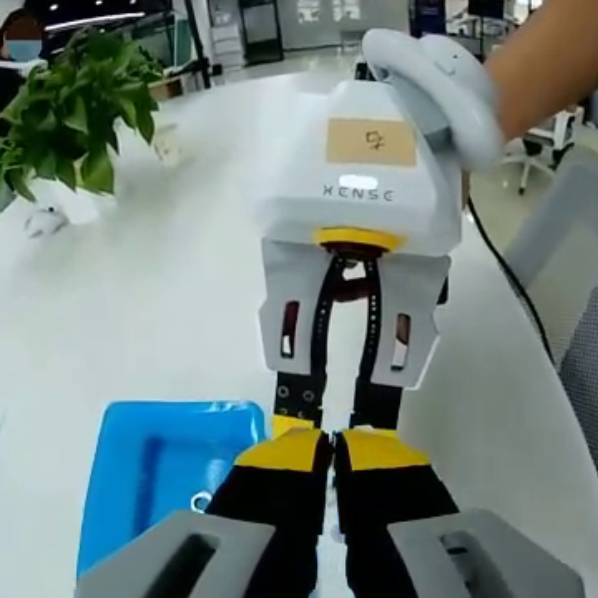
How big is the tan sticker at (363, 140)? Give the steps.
Real span ≈ 2.5 cm
Edges: (328, 139), (415, 143)
Span in pixels = √((415 − 328)² + (143 − 139)²) = 87 px
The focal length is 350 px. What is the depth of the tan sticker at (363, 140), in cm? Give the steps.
Depth = focal length × real span / span in pixels = 350 × 2.5 / 87 = 10.1 cm
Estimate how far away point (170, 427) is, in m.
0.225
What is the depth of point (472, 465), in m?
0.206
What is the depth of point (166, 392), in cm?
27.4
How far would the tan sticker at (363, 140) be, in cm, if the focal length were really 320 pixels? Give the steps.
Depth = focal length × real span / span in pixels = 320 × 2.5 / 87 = 9.2 cm
